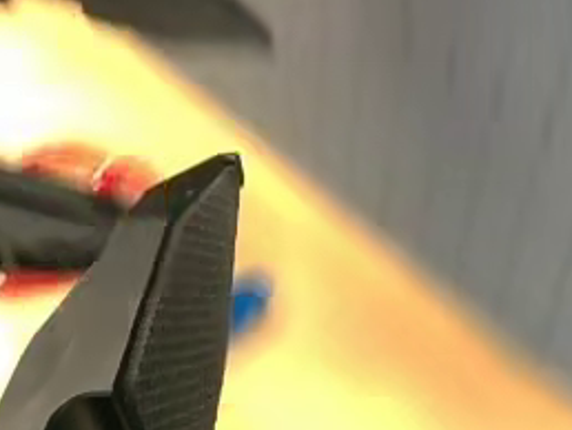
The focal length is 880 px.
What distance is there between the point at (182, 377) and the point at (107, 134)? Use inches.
about 15.8 in
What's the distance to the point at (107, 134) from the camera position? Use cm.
about 48.9 cm
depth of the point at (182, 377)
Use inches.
about 4.0 in
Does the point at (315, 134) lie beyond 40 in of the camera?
no
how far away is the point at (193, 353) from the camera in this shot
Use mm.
about 107 mm
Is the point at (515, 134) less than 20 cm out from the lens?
no
